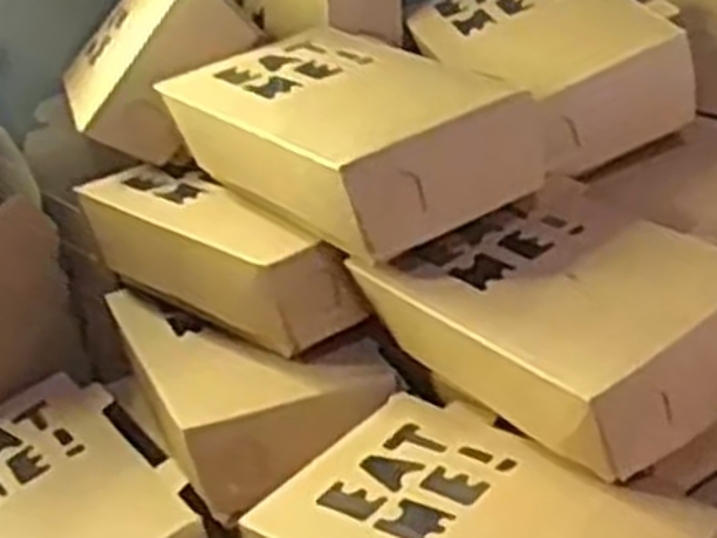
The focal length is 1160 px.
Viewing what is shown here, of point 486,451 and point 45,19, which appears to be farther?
point 45,19

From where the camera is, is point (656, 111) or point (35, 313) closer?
point (656, 111)

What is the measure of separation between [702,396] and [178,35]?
0.979ft

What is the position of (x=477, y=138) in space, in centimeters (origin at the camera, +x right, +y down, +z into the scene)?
(4.5, -4.9, 43.3)

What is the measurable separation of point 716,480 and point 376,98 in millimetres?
206

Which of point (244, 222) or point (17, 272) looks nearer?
point (244, 222)

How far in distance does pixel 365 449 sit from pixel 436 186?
10.1cm

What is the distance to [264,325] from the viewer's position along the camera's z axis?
1.579ft

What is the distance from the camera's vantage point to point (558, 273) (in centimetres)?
42.5

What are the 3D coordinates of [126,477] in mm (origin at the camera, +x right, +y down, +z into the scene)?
(-97, 88, 504)

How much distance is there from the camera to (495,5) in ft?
1.84

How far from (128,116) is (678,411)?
30.4 centimetres

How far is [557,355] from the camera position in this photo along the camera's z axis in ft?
1.26

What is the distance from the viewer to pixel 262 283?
18.49 inches

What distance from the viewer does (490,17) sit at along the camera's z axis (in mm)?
555

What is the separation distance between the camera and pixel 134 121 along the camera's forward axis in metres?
0.56

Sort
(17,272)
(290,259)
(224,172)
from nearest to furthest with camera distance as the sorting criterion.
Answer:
(290,259) < (224,172) < (17,272)

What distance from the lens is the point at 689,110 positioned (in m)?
0.50

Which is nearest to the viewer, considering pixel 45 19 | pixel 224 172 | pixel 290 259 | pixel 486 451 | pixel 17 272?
pixel 486 451

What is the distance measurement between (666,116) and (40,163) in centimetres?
34.4

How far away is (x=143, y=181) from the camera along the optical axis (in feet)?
1.81

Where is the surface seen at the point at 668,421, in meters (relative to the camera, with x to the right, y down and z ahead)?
(0.103, 0.051, 0.379)

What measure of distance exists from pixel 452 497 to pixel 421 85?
0.544 feet
